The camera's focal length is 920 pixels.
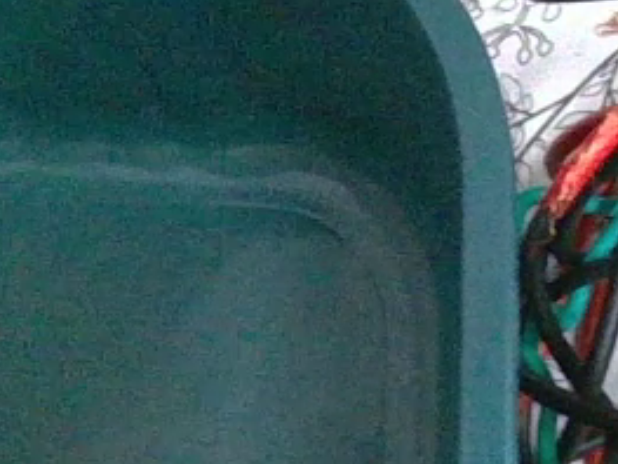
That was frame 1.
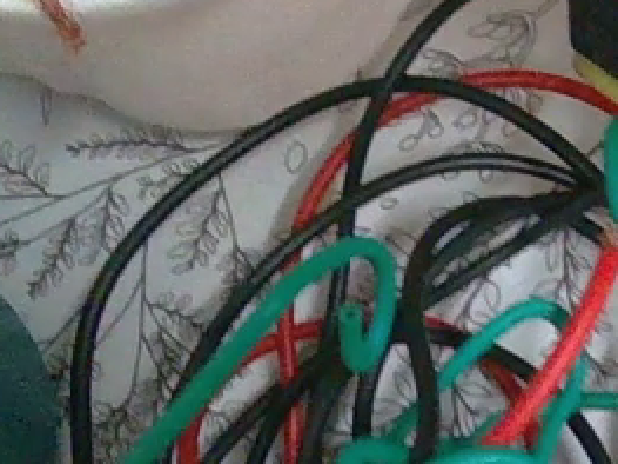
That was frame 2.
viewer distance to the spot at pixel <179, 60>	14.7 cm
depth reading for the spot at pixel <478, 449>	13.0 cm
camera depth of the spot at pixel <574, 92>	17.5 cm
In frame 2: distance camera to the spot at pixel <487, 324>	15.7 cm
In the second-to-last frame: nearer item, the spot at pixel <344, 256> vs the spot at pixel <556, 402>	The spot at pixel <556, 402>
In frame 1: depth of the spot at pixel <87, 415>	17.0 cm
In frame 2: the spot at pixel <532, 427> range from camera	14.6 cm
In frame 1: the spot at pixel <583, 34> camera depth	17.2 cm
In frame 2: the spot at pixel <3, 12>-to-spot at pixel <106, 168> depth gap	6.6 cm
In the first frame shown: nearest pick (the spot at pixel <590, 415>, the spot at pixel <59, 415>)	The spot at pixel <590, 415>
